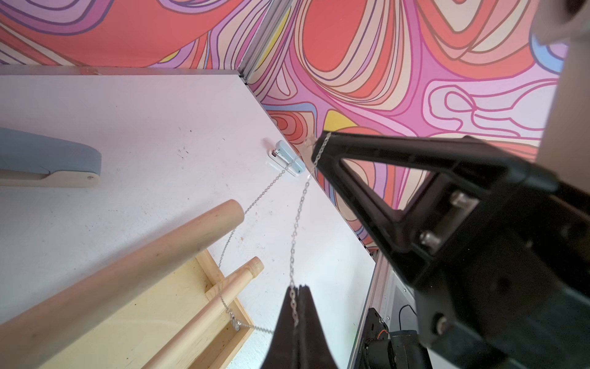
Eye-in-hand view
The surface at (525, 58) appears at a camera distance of 39.2 centimeters.
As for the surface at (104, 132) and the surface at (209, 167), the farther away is the surface at (209, 167).
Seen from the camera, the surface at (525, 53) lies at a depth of 39.0 centimeters.
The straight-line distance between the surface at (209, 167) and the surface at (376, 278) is 54.3 centimeters.
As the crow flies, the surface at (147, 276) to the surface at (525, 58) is 64.1 centimeters.
